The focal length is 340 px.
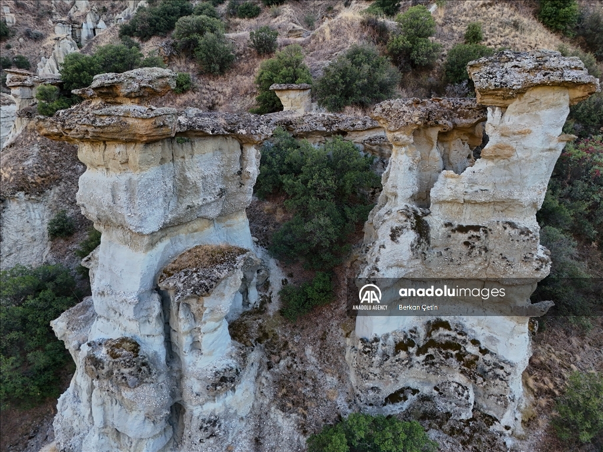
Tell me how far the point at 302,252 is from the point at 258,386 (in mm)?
4102

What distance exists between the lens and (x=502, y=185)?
7281mm

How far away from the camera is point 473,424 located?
8.33m

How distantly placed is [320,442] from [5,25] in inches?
2097

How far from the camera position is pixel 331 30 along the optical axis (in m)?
21.7

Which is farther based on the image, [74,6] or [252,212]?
[74,6]

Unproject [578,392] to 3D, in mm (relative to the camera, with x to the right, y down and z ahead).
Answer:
(6600, 3977, 8164)

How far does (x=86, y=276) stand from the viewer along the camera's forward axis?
603 inches

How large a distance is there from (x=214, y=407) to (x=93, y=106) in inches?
270

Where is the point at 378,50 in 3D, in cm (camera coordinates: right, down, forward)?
(432, -986, 1928)

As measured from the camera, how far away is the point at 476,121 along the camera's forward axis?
8062 millimetres

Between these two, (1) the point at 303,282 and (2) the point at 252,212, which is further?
(2) the point at 252,212

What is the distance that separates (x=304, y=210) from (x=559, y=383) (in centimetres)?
878

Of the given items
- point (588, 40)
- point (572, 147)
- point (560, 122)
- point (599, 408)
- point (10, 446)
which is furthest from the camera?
point (588, 40)

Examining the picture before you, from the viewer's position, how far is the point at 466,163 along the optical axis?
9000mm

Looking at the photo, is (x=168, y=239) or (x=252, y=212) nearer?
(x=168, y=239)

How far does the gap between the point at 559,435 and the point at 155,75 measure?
12.2m

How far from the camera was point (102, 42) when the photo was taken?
28266 mm

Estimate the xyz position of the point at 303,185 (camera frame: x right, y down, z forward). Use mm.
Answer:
(69, -1347, 11445)

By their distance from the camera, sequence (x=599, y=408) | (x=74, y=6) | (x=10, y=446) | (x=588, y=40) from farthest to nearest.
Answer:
(x=74, y=6) → (x=588, y=40) → (x=10, y=446) → (x=599, y=408)

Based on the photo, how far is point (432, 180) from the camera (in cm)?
868

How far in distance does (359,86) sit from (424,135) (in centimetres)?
899

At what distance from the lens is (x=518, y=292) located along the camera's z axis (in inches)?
314
